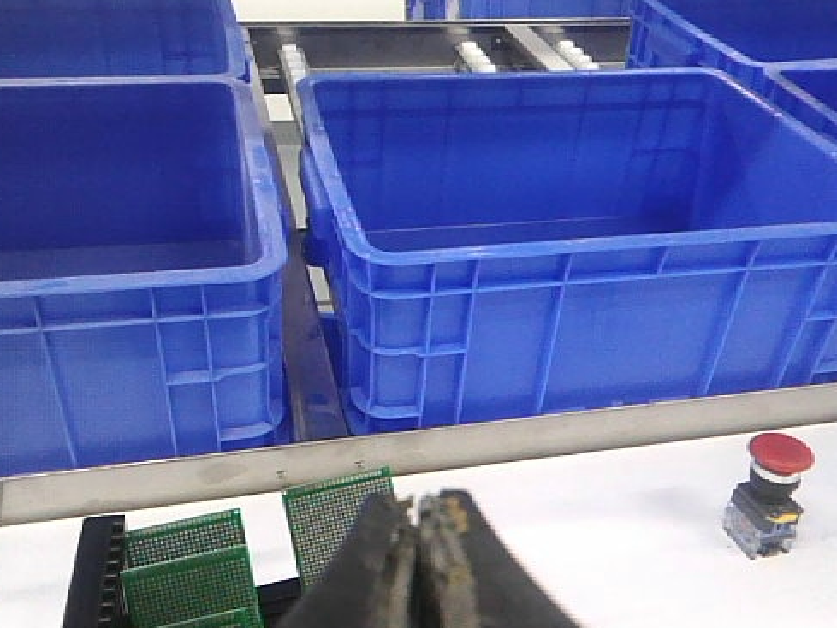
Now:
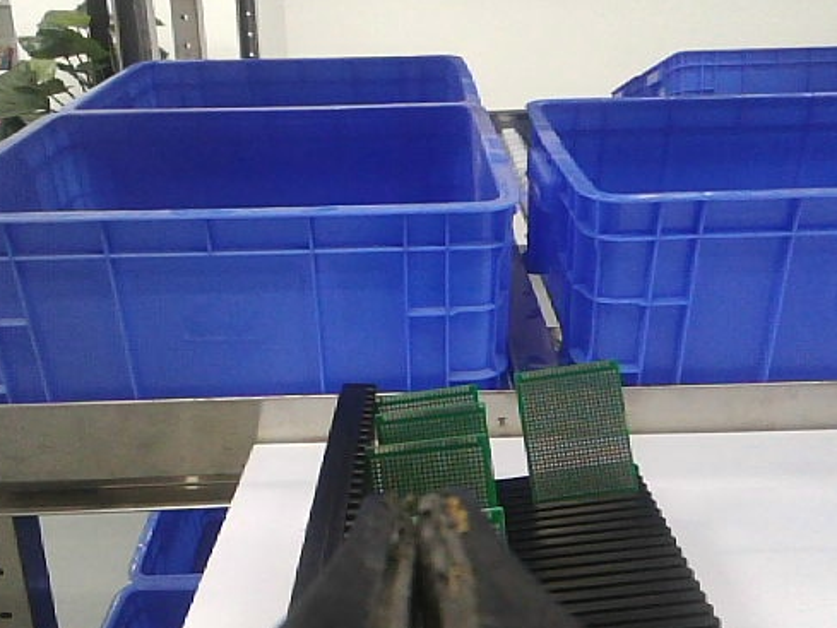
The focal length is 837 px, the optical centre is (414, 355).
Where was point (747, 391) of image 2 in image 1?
[523, 424]
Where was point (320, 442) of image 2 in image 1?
[79, 514]
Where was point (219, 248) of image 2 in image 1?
out of view
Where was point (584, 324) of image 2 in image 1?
[363, 367]
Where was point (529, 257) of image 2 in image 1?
[310, 248]
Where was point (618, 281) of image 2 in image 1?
[395, 332]
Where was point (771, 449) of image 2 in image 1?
[544, 486]
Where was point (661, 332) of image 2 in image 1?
[440, 375]
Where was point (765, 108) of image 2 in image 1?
[545, 88]
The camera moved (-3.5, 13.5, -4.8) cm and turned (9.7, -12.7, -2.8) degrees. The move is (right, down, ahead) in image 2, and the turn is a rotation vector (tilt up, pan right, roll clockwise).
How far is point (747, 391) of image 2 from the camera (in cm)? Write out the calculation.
In image 1: (523, 424)
Lens distortion: small
Without the rotation = (523, 424) rotated by (-9.7, 12.7, 2.8) degrees = (720, 589)
Shift in y = 589 - 391 = 198 px
Pixels from centre = 589 - 355 = 234 px
Depth = (focal length * move down - pixels from centre * move ahead) / shift = (837 * 13.5 - 234 * (-4.8)) / 198 = (11299.5 - (-1123.2)) / 198 = 12422.7 / 198 = 62.7 cm
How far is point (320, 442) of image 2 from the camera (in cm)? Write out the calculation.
In image 1: (79, 514)
Lens distortion: small
Without the rotation = (79, 514) rotated by (-9.7, 12.7, 2.8) degrees = (260, 640)
Shift in y = 640 - 442 = 198 px
Pixels from centre = 640 - 355 = 285 px
Depth = (focal length * move down - pixels from centre * move ahead) / shift = (837 * 13.5 - 285 * (-4.8)) / 198 = (11299.5 - (-1368)) / 198 = 12667.5 / 198 = 64.0 cm
